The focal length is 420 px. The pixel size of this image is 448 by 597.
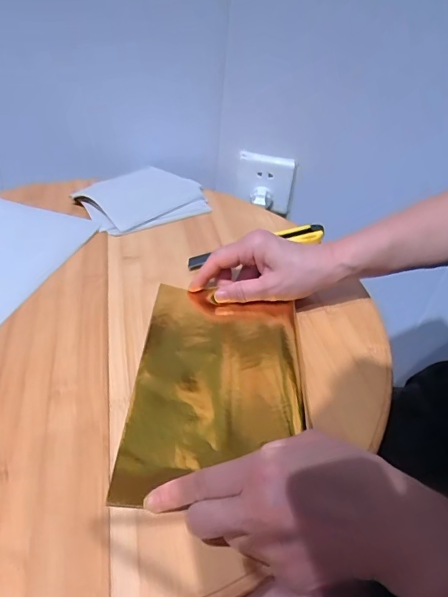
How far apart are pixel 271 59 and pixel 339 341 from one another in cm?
42.6

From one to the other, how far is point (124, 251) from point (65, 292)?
0.097 metres

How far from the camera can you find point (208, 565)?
262 millimetres

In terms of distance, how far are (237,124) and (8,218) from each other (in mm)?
370

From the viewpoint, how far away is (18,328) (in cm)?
39.4

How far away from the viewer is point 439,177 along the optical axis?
0.672 metres

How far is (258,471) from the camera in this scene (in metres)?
0.245

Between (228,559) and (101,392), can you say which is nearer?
(228,559)

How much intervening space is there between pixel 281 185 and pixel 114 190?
0.253 metres

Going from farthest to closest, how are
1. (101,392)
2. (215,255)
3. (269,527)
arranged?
(215,255) > (101,392) > (269,527)

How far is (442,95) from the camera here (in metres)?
0.614

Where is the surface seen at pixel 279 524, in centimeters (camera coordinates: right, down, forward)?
(3.0, 12.2, 22.9)

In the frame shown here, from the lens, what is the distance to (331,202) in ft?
2.251

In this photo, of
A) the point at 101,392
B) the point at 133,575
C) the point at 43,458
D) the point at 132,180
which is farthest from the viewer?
the point at 132,180

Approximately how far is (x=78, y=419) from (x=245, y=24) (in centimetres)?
53.2

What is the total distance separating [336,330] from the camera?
442 millimetres

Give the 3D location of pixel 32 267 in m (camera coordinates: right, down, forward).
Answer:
(-0.279, -0.045, 0.616)

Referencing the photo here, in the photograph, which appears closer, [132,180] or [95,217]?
[95,217]

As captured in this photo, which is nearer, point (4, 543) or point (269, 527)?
point (269, 527)

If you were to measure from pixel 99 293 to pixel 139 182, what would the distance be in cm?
24.9

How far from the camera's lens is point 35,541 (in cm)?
26.8

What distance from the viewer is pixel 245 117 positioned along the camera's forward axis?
0.668 meters

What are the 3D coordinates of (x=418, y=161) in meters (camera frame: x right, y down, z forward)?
(0.305, -0.215, 0.664)
